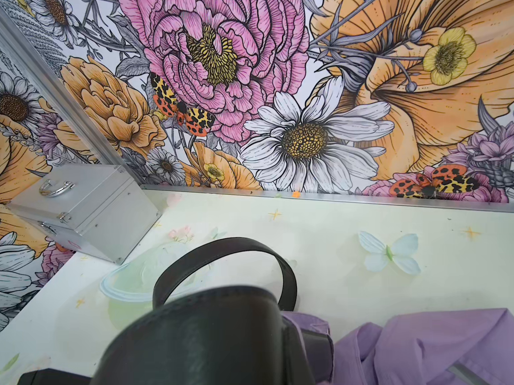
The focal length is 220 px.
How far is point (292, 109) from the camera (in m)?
0.440
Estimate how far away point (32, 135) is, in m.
0.554
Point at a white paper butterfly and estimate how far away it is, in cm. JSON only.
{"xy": [402, 249], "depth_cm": 41.3}
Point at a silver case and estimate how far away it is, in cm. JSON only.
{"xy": [99, 217], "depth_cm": 48.1}
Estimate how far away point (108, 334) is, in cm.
42.9
